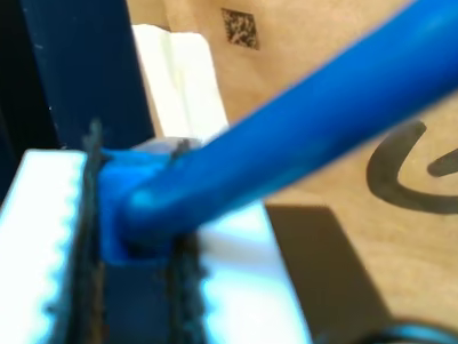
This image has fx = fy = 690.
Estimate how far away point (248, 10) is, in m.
0.321
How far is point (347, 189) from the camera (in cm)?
36.0
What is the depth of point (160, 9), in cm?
35.2
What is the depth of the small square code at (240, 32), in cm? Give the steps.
Real size ≈ 1.8 cm
Opposite edges: (237, 10), (243, 47)
Apparent size = √((243 - 237)² + (47 - 10)²) = 37 px
Distance from the camera = focal length · real size / apparent size = 690 · 1.8 / 37 = 33.6 cm
